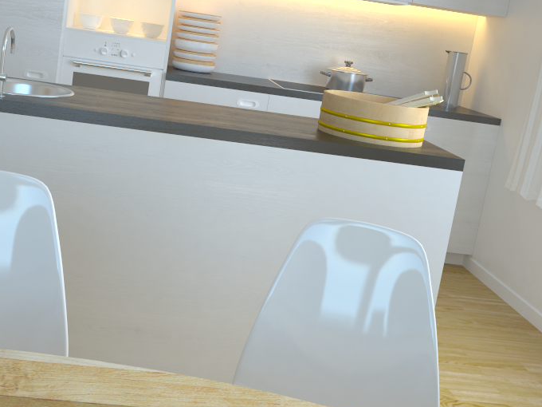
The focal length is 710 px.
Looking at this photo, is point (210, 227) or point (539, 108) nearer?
point (210, 227)

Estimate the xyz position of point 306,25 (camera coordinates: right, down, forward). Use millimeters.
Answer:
(232, -1156, 4525)

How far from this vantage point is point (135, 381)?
1087mm

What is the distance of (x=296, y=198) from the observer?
2306mm

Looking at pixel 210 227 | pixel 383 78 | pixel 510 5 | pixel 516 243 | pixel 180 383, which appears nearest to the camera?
pixel 180 383

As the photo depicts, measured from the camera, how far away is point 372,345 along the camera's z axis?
1.54m

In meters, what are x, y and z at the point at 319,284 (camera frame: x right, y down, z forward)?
(0.10, 0.17, 1.56)

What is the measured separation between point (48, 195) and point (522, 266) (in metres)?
3.05

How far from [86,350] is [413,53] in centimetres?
317

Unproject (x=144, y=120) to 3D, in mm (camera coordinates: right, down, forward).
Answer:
(-393, -258, 2164)

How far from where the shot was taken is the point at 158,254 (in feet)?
7.50

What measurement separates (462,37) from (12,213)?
12.7 ft

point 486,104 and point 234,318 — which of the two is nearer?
point 234,318

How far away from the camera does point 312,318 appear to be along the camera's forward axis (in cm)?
156

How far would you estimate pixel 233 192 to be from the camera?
89.4 inches

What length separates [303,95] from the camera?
13.3ft

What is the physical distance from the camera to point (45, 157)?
84.6 inches

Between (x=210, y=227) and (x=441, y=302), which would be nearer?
(x=210, y=227)

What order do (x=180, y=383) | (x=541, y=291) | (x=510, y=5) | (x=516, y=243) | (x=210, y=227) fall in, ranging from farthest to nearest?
(x=510, y=5) → (x=516, y=243) → (x=541, y=291) → (x=210, y=227) → (x=180, y=383)

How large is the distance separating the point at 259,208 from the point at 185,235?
0.25 metres

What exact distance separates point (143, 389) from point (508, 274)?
3327 mm

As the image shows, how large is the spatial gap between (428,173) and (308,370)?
1.02m

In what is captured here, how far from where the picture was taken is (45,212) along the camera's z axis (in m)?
1.48
